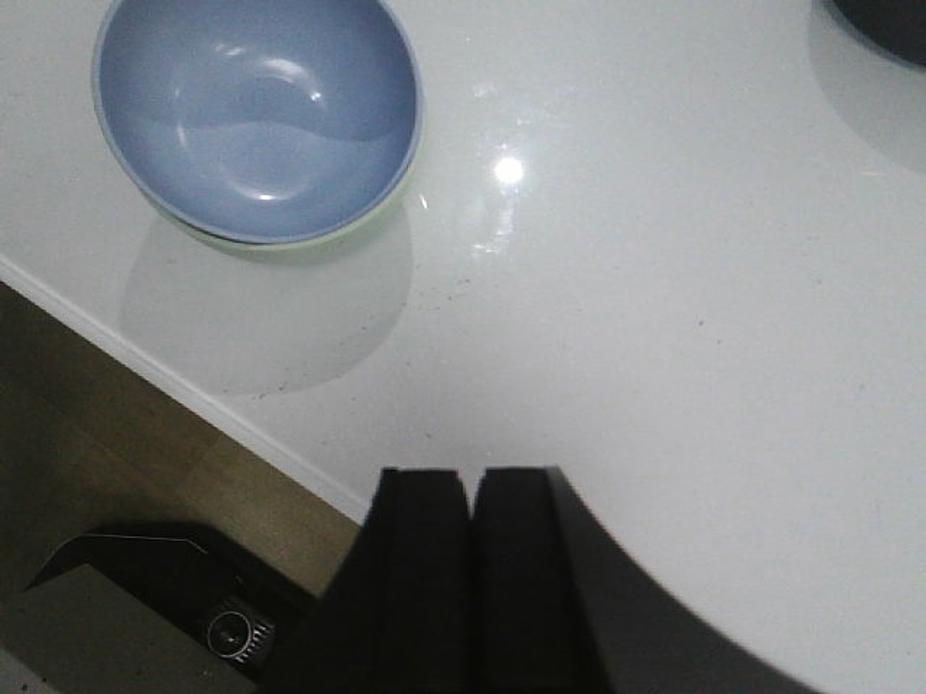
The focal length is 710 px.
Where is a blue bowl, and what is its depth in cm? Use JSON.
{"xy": [262, 116], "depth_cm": 36.0}
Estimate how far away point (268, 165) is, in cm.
35.8
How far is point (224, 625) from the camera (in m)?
0.84
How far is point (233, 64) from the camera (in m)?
0.35
